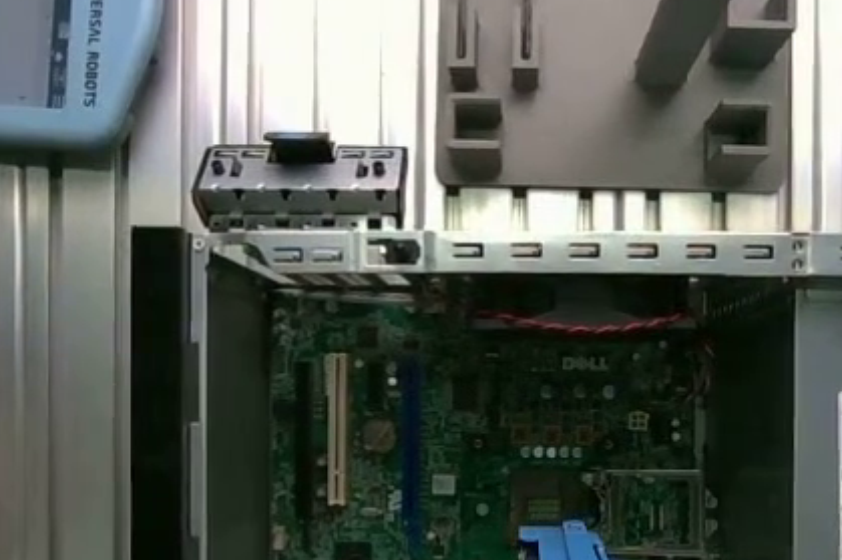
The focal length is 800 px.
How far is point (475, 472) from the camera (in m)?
0.454
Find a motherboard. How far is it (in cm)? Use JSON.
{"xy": [435, 434], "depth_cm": 45.4}
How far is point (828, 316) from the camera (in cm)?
31.6
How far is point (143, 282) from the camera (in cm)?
30.0
